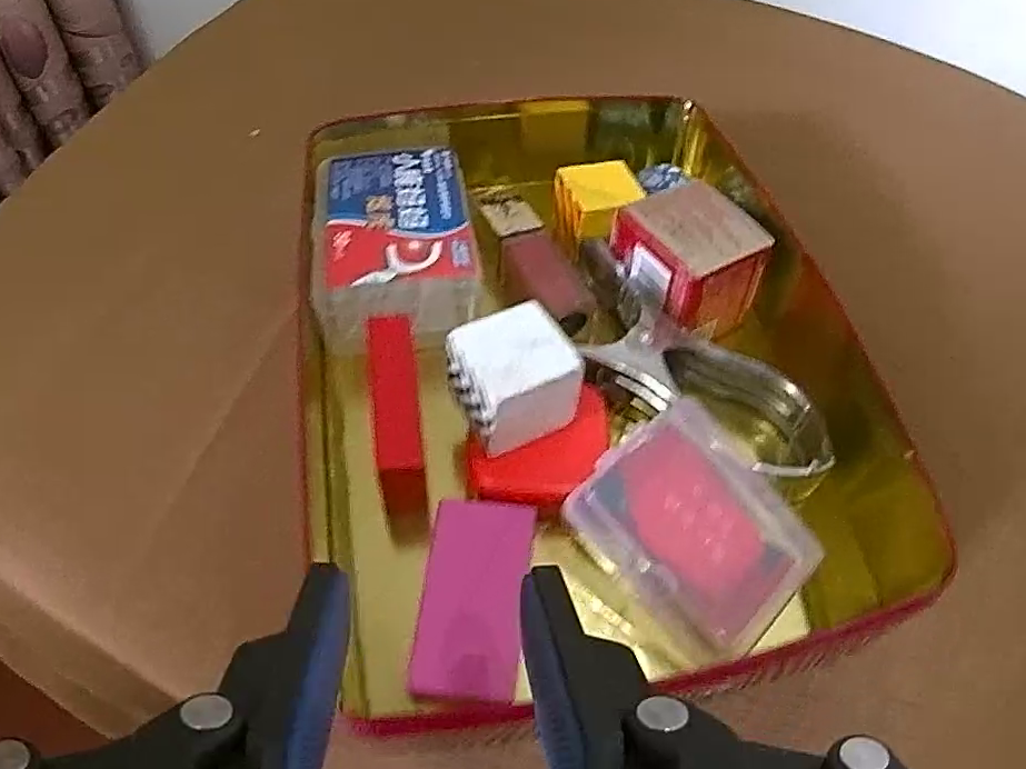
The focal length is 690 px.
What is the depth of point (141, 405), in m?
0.281
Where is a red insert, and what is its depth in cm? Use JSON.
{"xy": [695, 528], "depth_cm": 19.0}
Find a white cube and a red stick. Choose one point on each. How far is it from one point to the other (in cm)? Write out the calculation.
White cube: at (517, 375), depth ≈ 20.4 cm
Red stick: at (395, 406), depth ≈ 22.3 cm
Offset across the image ≈ 3.9 cm
Depth offset = 22.3 − 20.4 = 1.9 cm
Total distance = √(offset across the image² + depth offset²) = √(3.9² + 1.9²) = 4.3 cm
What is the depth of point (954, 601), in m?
0.193
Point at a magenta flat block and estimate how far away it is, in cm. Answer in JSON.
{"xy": [472, 617], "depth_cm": 19.2}
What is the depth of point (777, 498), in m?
0.193
